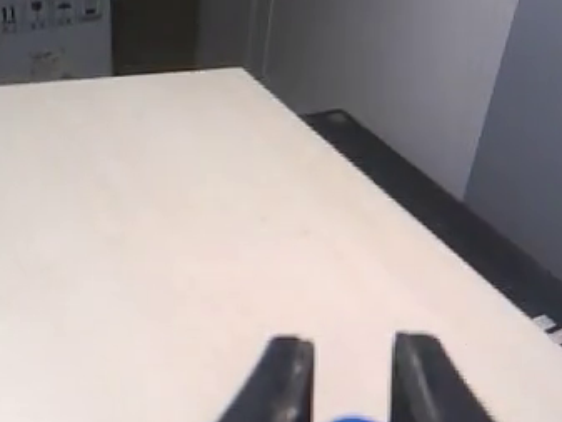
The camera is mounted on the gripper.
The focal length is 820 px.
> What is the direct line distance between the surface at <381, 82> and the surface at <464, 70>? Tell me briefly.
I get 8 inches.
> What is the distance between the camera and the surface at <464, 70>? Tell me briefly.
It's 40 inches away.
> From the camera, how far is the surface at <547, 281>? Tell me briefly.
Somewhere near 37 inches.
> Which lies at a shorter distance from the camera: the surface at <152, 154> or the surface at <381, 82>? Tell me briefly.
That's the surface at <152, 154>.
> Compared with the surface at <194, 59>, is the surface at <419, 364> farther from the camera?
Nope
